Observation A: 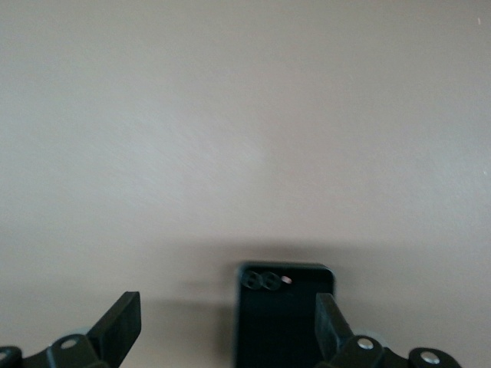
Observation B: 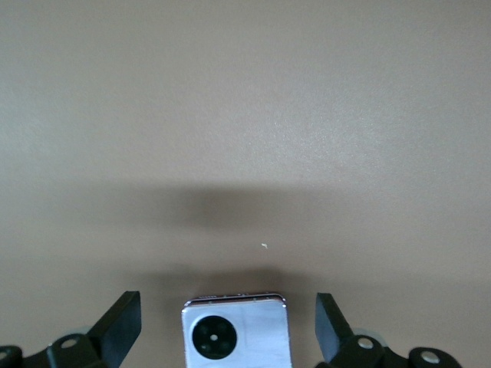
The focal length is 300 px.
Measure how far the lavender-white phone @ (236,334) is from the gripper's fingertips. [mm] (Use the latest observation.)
56
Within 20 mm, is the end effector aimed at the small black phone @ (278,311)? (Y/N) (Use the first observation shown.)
N
